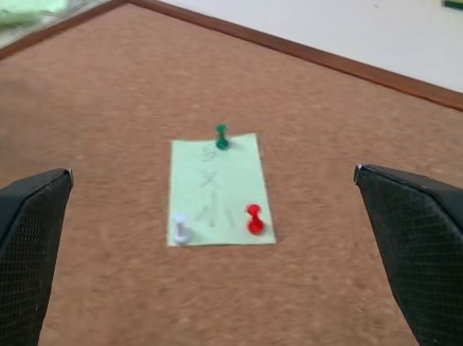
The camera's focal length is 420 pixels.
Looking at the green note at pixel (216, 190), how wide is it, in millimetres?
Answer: 50 millimetres
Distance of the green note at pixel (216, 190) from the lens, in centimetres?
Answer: 21.9 centimetres
